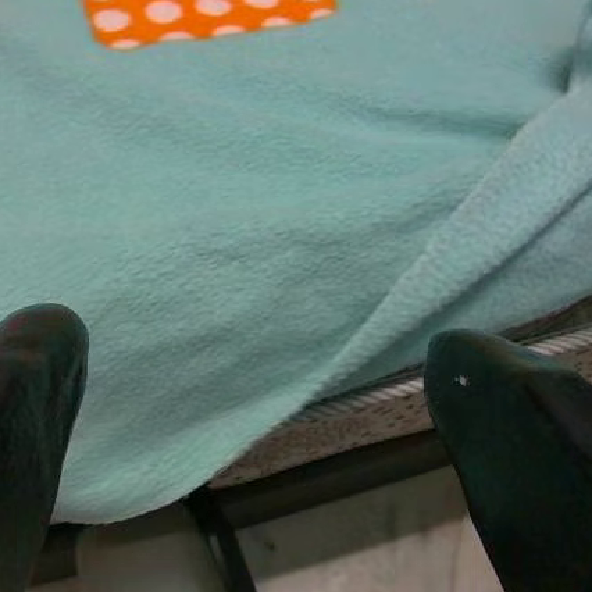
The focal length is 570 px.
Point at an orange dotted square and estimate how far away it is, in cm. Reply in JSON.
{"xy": [135, 10], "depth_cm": 29.0}
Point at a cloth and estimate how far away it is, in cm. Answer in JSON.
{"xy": [264, 204], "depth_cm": 22.5}
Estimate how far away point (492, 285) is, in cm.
22.2
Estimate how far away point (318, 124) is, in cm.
25.2
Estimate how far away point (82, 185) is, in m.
0.225
